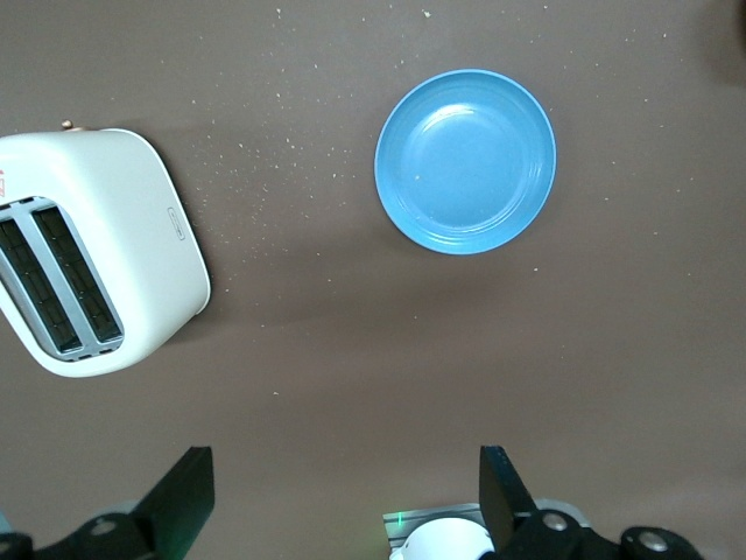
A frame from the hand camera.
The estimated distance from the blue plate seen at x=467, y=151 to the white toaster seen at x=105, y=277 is 39 centimetres.
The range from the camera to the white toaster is 39 centimetres.
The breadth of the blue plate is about 20 centimetres.
